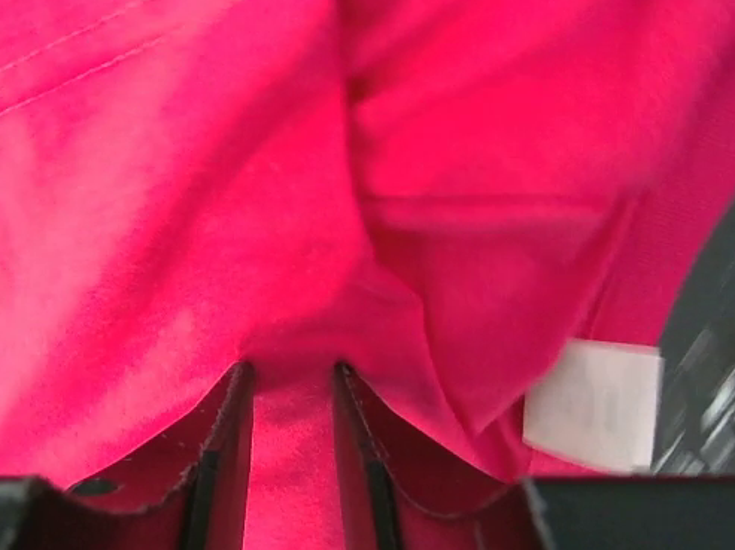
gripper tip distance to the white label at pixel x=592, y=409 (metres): 0.074
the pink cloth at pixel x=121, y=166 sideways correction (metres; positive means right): -0.037
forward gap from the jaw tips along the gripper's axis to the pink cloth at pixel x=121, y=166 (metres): 0.023
